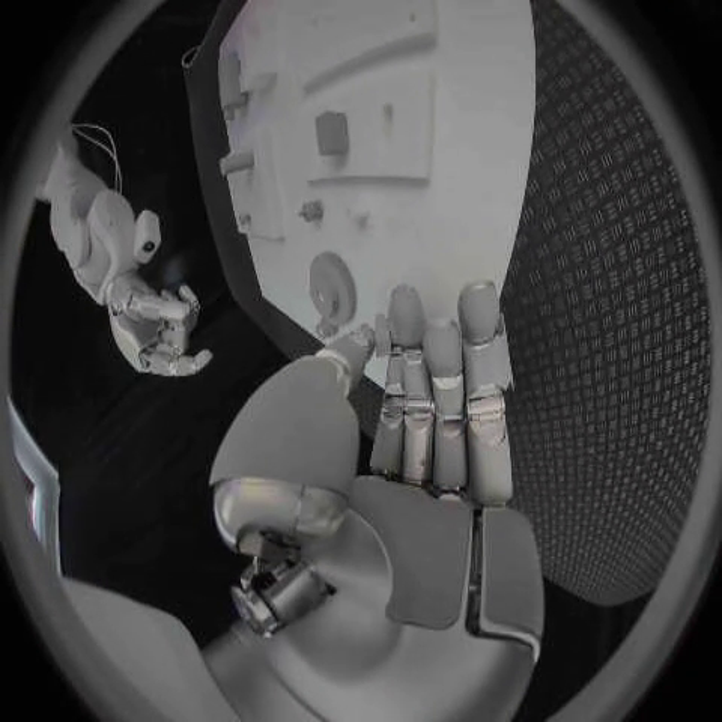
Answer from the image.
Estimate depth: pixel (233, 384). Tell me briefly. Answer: Looks like 0.986 m.
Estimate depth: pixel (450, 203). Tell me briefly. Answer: Looks like 0.095 m.
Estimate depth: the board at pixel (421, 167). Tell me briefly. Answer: Looks like 0.089 m.
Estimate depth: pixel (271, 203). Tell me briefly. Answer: Looks like 0.193 m.
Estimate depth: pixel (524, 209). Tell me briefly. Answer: Looks like 0.074 m.
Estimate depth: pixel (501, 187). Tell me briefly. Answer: Looks like 0.073 m.
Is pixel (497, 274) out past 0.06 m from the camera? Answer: yes
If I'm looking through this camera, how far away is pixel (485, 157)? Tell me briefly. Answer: Pixel (485, 157) sits about 0.071 m away.
